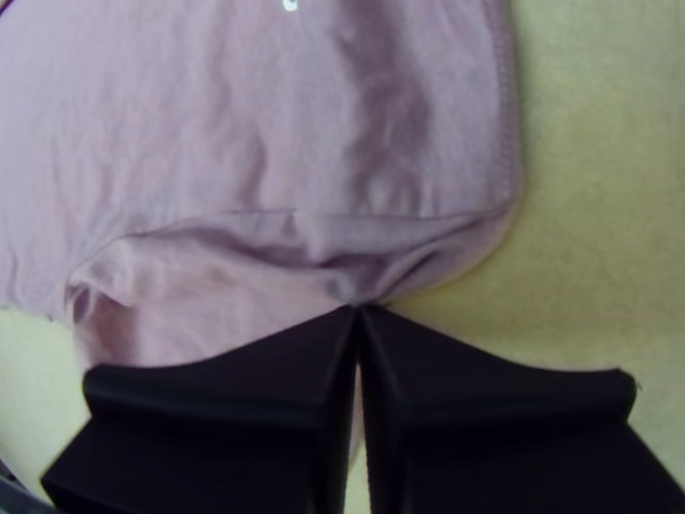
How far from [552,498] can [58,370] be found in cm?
25.9

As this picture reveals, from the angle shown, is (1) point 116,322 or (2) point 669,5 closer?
(2) point 669,5

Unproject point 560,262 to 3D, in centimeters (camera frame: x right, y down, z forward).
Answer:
(5.9, 0.3, 9.6)

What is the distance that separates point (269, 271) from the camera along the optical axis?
0.392 ft

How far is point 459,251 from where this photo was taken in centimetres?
10.2

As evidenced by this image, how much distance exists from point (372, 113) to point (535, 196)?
4.9 centimetres

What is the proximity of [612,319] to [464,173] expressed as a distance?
0.202 feet

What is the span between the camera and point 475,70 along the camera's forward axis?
3.64 inches

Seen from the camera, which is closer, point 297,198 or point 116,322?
point 297,198

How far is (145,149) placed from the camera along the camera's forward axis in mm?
134

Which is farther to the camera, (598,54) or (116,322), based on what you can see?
(116,322)

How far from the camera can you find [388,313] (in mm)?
97

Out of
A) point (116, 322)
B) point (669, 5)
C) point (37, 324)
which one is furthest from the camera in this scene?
point (37, 324)

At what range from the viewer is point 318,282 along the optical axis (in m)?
0.12

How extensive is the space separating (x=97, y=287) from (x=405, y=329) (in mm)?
136

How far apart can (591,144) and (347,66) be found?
0.07m

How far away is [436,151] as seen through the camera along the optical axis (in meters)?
0.10

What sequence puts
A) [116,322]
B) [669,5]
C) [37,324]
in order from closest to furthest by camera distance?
[669,5] → [116,322] → [37,324]

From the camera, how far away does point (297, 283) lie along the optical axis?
0.12 m

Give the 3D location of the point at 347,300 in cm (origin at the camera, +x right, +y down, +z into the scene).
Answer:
(0.1, 1.3, 11.4)

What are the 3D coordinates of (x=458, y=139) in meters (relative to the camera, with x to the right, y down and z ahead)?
(0.030, -0.031, 0.097)

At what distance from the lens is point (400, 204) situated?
0.338 feet

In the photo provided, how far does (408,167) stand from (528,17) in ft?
0.18
